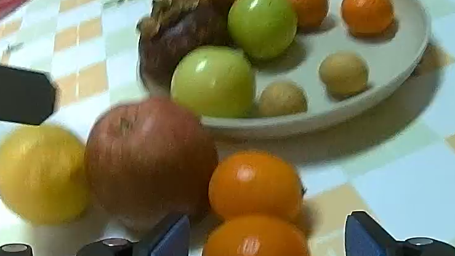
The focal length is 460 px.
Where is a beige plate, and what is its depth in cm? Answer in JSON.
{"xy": [409, 33], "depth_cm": 27.4}
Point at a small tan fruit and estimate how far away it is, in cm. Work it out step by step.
Position in the image: (344, 72)
Edges: (325, 85), (364, 61)
Span in the image = √((364 − 325)² + (85 − 61)²) = 46 px
Actual span ≈ 2.5 cm
Depth = focal length × actual span ÷ span in the image = 460 × 2.5 ÷ 46 = 25.0 cm
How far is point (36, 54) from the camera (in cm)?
39.8
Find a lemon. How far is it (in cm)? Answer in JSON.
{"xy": [39, 173], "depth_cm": 19.1}
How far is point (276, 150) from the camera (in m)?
0.232
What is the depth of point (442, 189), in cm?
19.0
